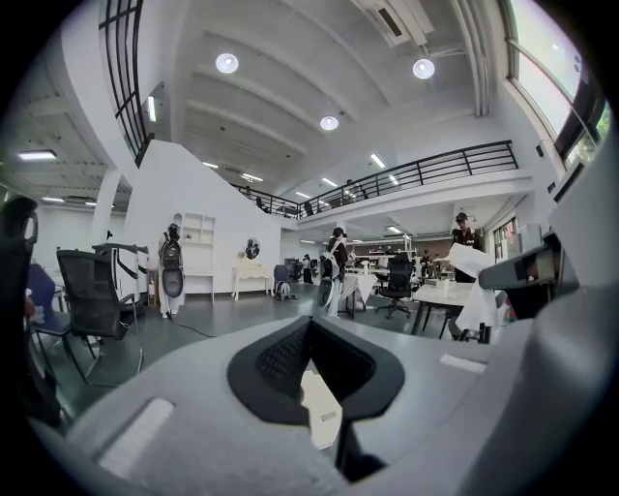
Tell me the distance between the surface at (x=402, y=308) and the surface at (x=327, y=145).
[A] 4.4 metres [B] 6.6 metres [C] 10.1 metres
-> B
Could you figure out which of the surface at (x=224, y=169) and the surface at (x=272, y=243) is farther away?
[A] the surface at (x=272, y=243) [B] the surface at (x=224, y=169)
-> B
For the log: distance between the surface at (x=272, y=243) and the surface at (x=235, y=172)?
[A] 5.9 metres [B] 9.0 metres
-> A
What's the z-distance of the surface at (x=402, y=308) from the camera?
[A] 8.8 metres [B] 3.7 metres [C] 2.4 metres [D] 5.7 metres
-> C
